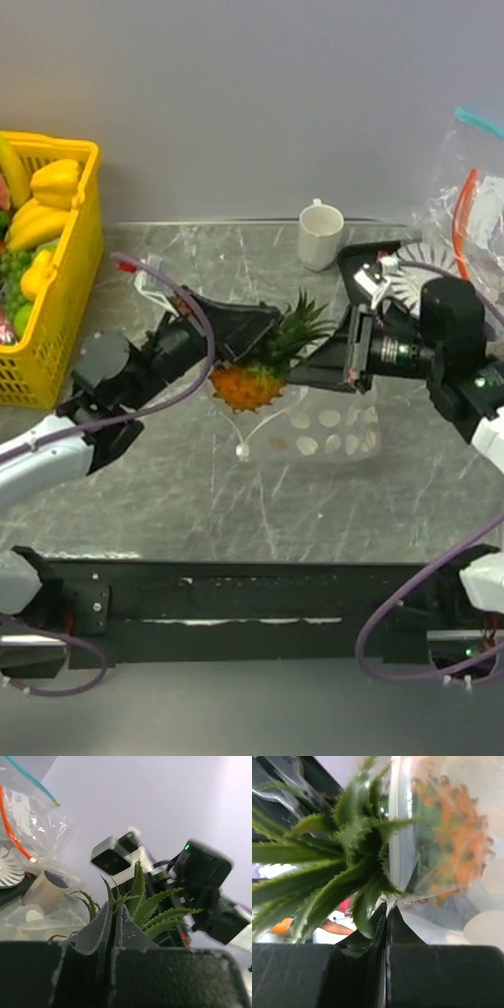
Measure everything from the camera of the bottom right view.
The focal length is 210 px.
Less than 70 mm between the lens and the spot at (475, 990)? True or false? True
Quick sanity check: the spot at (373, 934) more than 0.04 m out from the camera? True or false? True
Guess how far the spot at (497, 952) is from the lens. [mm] Approximately 32 mm
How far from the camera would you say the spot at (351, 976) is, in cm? Approximately 4.8 cm
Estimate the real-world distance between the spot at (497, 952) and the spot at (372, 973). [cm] Approximately 3.6 cm
